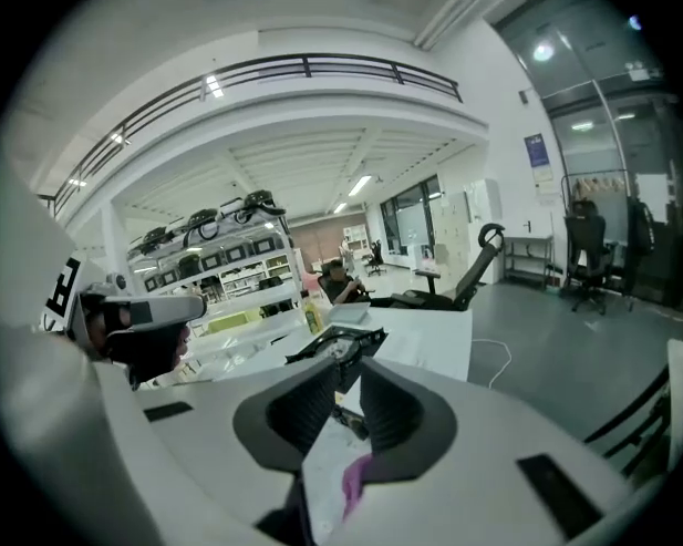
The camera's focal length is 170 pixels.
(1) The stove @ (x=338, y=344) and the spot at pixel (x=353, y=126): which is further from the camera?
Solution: spot at pixel (x=353, y=126)
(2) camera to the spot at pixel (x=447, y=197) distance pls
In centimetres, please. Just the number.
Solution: 266
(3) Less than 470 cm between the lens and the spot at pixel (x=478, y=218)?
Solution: yes
